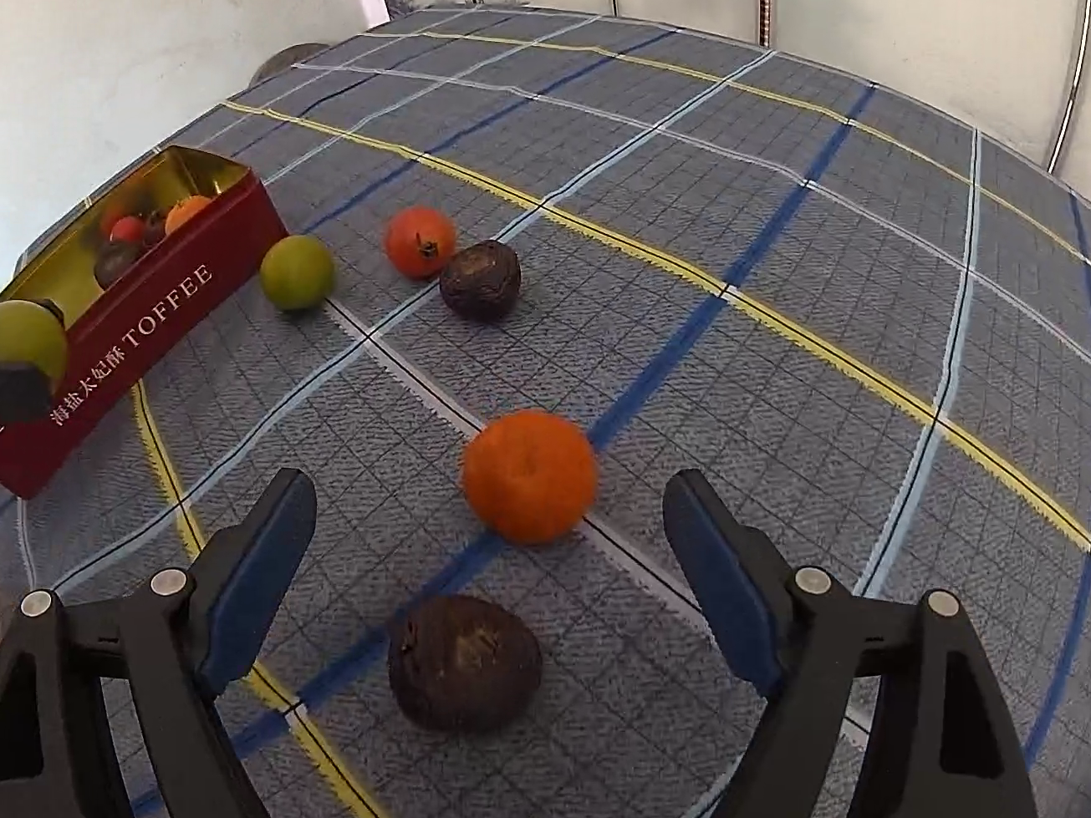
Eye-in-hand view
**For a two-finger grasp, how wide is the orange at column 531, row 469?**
3.7 cm

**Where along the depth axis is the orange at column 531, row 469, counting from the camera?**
13.5 cm

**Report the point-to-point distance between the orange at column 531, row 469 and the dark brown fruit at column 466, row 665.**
5.5 cm

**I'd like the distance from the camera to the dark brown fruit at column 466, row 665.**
10.4 cm

